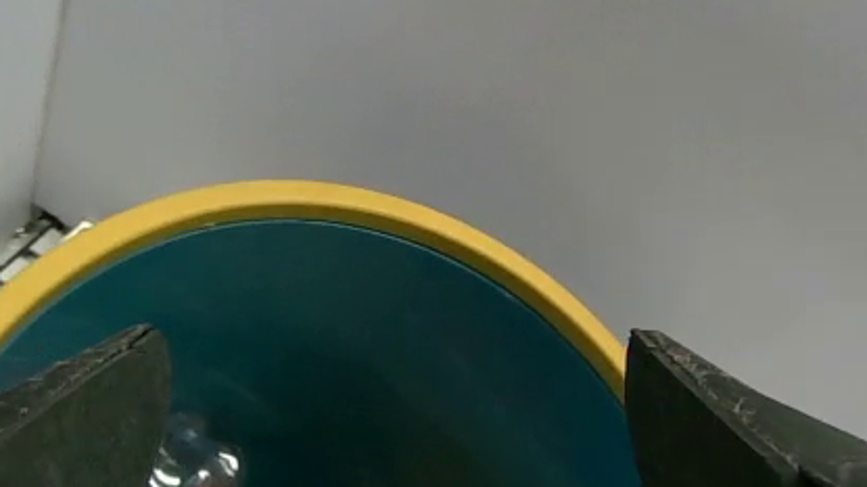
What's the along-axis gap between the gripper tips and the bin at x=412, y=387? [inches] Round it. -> Estimated 3 in.
